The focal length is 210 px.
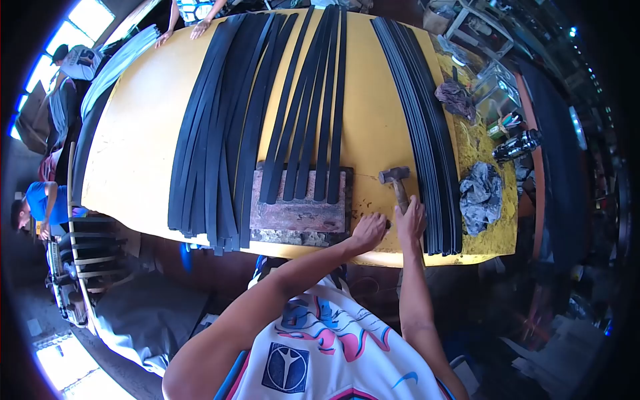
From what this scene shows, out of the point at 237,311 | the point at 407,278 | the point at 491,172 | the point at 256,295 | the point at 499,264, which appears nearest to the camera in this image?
the point at 237,311

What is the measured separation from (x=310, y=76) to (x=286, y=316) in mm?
763

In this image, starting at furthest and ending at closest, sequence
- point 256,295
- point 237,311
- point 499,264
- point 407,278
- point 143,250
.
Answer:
point 143,250, point 499,264, point 407,278, point 256,295, point 237,311

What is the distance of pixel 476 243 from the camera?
1.969 ft

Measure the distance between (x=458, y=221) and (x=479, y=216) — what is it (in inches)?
3.69

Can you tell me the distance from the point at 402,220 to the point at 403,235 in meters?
0.04

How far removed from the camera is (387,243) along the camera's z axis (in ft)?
1.98

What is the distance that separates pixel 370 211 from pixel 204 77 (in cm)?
84.5

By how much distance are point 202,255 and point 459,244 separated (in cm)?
159.8

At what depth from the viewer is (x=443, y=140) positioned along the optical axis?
0.61 meters

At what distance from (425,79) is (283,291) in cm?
89.5

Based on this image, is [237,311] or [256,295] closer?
[237,311]

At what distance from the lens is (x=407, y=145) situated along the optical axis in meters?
0.63

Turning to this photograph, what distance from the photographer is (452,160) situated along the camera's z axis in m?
0.62

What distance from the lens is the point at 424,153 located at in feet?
2.00

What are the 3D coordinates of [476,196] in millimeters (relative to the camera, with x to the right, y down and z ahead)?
(564, -54, 560)

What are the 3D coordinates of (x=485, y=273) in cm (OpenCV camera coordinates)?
(142.3, 51.8, 123.0)

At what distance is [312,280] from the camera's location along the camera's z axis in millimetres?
422

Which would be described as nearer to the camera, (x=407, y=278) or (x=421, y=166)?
(x=407, y=278)

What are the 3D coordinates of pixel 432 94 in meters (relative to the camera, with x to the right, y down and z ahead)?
(0.462, -0.466, 0.623)

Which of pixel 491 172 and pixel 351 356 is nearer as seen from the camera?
pixel 351 356

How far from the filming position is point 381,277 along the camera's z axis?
4.543ft

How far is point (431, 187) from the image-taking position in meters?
0.60
